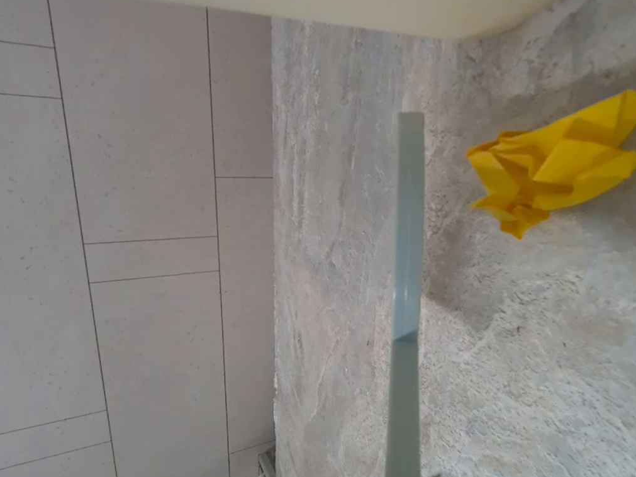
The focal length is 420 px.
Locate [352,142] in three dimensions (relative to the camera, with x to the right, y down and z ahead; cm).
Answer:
(2.5, -5.7, 28.2)

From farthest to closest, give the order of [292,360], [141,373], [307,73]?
1. [141,373]
2. [292,360]
3. [307,73]

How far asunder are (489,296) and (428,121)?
8.7cm

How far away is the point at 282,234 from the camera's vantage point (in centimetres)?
43.3

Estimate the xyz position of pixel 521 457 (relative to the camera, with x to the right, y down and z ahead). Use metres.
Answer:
(0.086, 0.086, 0.161)

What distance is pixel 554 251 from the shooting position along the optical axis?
14.2 cm

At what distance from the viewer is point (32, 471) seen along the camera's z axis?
48.8cm

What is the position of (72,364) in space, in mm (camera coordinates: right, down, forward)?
(-248, 124, 484)

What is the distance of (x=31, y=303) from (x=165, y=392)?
0.524ft

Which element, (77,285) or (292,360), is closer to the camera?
(292,360)

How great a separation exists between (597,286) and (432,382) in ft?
0.360

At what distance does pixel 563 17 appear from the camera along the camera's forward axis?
5.35 inches

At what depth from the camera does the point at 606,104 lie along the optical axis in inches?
4.31

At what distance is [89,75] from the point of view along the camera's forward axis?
0.450 metres

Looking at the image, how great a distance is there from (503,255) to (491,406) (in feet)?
0.212

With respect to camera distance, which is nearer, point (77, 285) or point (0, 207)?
point (0, 207)

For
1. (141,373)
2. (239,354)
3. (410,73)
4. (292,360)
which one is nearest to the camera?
(410,73)

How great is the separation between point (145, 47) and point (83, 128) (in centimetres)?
9.3

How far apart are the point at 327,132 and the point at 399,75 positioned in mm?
95

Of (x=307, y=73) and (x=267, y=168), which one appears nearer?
(x=307, y=73)

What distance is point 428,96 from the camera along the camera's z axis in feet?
0.676

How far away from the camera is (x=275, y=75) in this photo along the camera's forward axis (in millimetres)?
416

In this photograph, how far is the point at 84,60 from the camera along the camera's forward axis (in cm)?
44.7
